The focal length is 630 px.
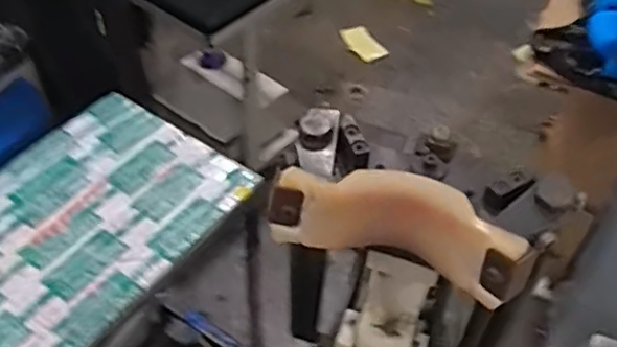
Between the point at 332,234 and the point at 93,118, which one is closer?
the point at 332,234

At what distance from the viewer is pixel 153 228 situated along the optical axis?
2.914 ft

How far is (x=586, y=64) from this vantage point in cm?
125.6

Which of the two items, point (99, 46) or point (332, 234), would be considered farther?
point (99, 46)

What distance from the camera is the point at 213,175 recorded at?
0.956m

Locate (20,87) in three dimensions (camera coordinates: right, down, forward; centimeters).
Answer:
(-47.9, -14.4, 105.1)

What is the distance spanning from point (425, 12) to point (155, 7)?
52.44 inches

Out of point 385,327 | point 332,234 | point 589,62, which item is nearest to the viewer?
point 332,234

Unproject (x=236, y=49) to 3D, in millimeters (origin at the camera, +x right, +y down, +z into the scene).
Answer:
(-191, -331, 1687)

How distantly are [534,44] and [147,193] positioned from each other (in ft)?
3.038

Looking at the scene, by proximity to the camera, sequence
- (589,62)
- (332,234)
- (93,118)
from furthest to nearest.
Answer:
(589,62), (93,118), (332,234)

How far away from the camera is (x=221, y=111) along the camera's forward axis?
2011 mm

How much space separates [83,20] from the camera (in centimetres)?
137.5

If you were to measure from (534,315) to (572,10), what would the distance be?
777 millimetres

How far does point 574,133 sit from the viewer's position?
1722mm

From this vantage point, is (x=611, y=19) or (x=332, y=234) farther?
(x=611, y=19)

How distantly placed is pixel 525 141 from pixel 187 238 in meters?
1.489

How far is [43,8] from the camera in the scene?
1.277 m

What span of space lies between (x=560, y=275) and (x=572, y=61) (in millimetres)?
655

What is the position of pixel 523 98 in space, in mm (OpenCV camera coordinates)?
(771, -268, 2266)

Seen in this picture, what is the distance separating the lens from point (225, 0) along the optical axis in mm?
1621

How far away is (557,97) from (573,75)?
982 millimetres

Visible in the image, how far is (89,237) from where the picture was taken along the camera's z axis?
2.840 ft
